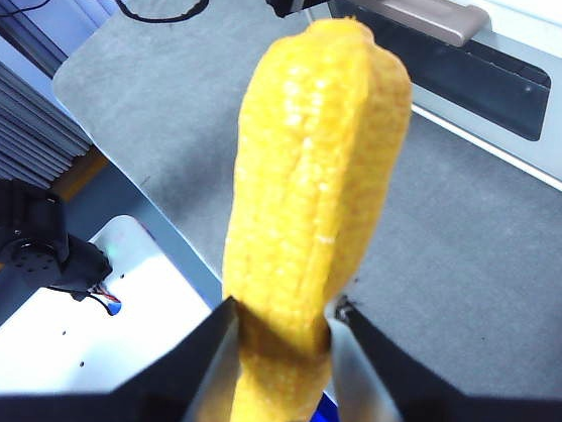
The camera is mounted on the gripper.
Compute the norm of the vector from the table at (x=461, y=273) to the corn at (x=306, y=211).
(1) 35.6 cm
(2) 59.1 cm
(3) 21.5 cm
1
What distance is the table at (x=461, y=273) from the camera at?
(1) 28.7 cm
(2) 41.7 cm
2
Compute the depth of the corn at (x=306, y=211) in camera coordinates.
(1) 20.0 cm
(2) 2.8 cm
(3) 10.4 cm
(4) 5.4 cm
3
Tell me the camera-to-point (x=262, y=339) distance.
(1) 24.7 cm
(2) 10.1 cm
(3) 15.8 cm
2
